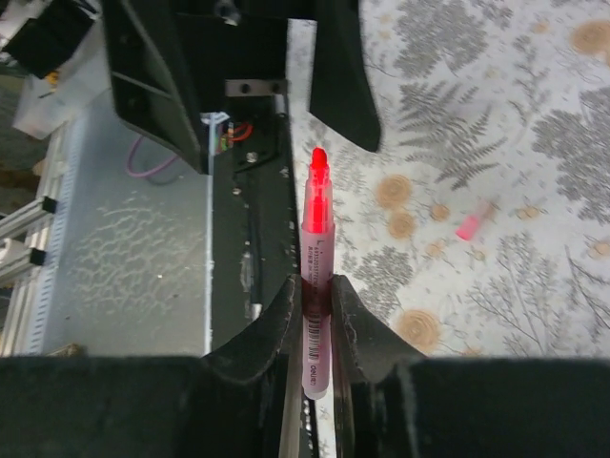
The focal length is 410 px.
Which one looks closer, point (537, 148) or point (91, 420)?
point (91, 420)

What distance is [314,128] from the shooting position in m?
0.523

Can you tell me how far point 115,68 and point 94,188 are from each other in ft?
2.000

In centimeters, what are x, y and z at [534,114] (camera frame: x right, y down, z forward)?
(21.8, -10.8, 38.2)

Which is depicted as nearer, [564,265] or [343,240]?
[564,265]

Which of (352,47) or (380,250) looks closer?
(352,47)

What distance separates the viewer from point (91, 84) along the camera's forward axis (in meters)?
0.852

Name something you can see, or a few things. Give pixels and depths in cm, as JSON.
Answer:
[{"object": "pink cap", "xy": [476, 219], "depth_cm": 37.4}, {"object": "pink pen", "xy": [315, 243], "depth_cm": 13.3}]

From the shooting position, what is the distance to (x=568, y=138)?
0.358 meters

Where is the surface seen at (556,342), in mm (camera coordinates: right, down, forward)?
(193, 87, 306)

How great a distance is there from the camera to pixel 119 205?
0.680m

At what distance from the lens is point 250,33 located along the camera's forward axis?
0.236 metres

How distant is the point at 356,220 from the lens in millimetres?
439

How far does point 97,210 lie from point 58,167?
227 mm

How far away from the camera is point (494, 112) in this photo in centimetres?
40.4

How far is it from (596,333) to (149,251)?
1.752ft

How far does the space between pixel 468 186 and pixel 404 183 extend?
0.065m

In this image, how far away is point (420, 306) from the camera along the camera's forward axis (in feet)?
1.216
